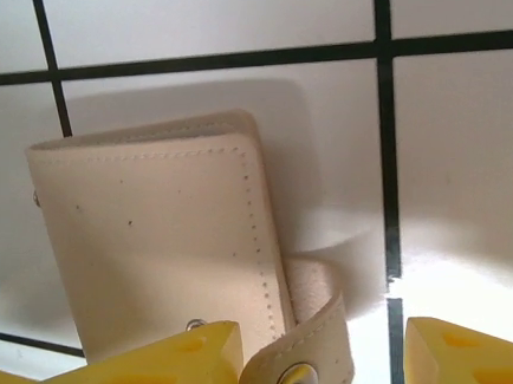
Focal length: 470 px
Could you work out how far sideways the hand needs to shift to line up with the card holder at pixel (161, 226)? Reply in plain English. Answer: Centering the tool tip on the card holder at pixel (161, 226) calls for a sideways translation of 4.0 cm left.
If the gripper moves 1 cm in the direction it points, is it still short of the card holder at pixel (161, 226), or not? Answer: yes
